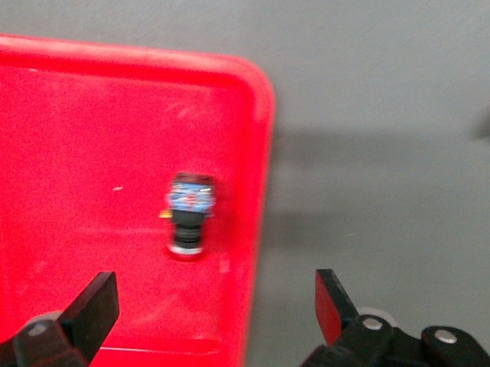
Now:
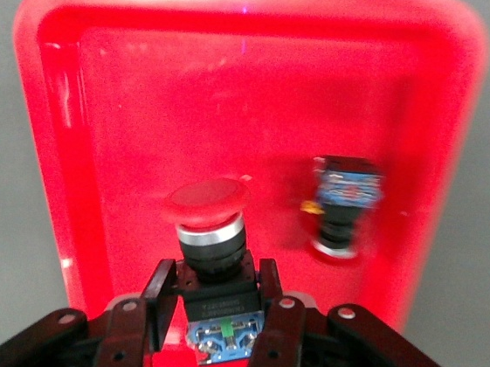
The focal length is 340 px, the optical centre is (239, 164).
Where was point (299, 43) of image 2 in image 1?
[151, 85]
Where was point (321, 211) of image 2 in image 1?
[170, 215]
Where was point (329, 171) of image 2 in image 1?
[176, 183]
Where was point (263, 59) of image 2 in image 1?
[125, 96]
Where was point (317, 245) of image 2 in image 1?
[170, 245]
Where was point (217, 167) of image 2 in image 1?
[94, 179]
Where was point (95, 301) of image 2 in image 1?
out of view
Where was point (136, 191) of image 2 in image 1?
[27, 198]
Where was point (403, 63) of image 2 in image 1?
[230, 102]
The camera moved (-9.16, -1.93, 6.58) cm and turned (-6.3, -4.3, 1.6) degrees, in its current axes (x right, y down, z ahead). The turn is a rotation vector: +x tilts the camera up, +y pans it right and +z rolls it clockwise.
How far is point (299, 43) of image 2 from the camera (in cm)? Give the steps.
In image 1: (151, 85)
Lens distortion: small
With the camera's turn undone = (151, 85) rotated by (6.3, 4.3, -1.6) degrees = (173, 48)
Disparity in x = 173 - 299 = -126 px
Pixels from centre = 173 - 239 = -66 px
Depth = (focal length * move right - pixels from centre * move ahead) / disparity = (340 * (-9.16) - (-66) * 6.58) / (-126) = (-3114.4 - (-434.28)) / (-126) = -2680.12 / (-126) = 21.3 cm
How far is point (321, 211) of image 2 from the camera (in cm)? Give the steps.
In image 1: (170, 215)
Lens distortion: small
With the camera's turn undone = (170, 215) rotated by (6.3, 4.3, -1.6) degrees = (198, 178)
Disparity in x = 198 - 321 = -123 px
Pixels from centre = 198 - 239 = -41 px
Depth = (focal length * move right - pixels from centre * move ahead) / disparity = (340 * (-9.16) - (-41) * 6.58) / (-123) = (-3114.4 - (-269.78)) / (-123) = -2844.62 / (-123) = 23.1 cm
